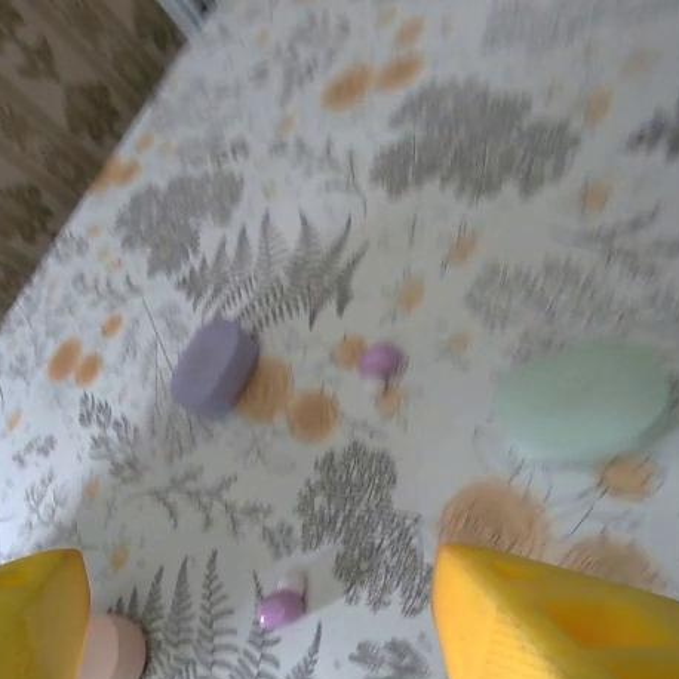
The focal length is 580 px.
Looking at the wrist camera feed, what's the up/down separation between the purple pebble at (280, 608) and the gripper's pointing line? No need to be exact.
Down: 14 centimeters.

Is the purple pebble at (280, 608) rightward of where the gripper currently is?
Yes.

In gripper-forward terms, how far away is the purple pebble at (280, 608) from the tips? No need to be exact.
About 12 centimeters.

